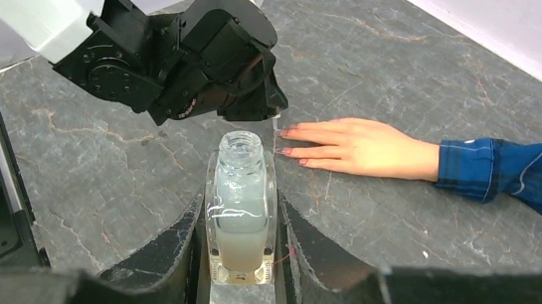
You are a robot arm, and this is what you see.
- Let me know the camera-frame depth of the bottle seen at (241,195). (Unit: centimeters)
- 11.1 centimeters
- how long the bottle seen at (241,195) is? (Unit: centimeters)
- 4.8 centimeters
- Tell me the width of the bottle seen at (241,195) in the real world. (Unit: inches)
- 0.8 inches
